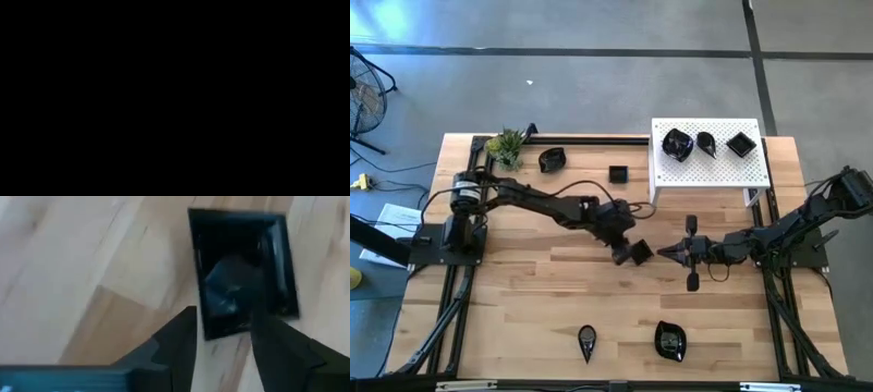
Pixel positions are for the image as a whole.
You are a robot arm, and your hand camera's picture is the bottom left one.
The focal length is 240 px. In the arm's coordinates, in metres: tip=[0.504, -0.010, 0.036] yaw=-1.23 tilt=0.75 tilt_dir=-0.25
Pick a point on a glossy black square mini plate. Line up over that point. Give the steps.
Glossy black square mini plate: at (243, 273)
Going straight down, the gripper lands at: (217, 321)
Gap right in the image ≈ 0.015 m
Gap up in the image ≈ 0.024 m
Image right, in the arm's axes = (cos(yaw), sin(yaw)) = (cos(-1.23), sin(-1.23)) = (0.334, -0.942)
Image up, in the arm's axes = (-sin(yaw), cos(yaw)) = (0.942, 0.334)
Move = gap right × image right + gap up × image up = 0.015 × (0.334, -0.942) + 0.024 × (0.942, 0.334) = (0.028, -0.006) m
Goal = tip + move = (0.504, -0.010) + (0.028, -0.006) = (0.532, -0.016) m
Length of the move = √(0.028² + (-0.006)²) = 0.029 m
Lined up to begin with (within 0.02 m)? 0.029 ≥ 0.02, so no
